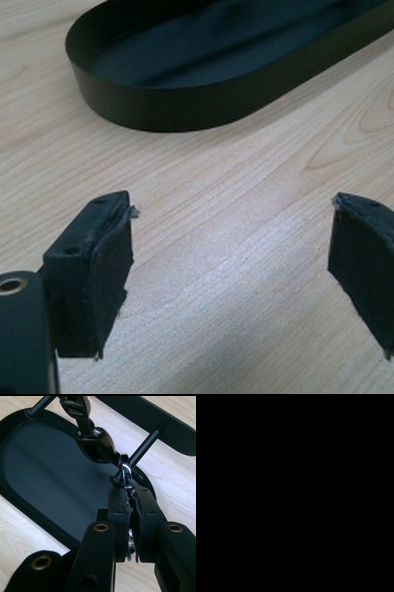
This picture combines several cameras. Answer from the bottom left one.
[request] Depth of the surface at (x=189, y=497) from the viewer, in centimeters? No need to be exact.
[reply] It's about 27cm away.
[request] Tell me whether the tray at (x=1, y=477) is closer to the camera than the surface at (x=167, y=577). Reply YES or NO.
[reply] NO
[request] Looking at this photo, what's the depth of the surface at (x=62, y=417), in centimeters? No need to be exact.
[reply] 32cm or so.
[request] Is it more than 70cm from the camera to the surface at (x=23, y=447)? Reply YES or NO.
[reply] NO
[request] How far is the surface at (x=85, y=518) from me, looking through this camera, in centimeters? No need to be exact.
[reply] I'd say 28cm.
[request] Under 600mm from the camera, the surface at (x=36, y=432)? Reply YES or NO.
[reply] YES
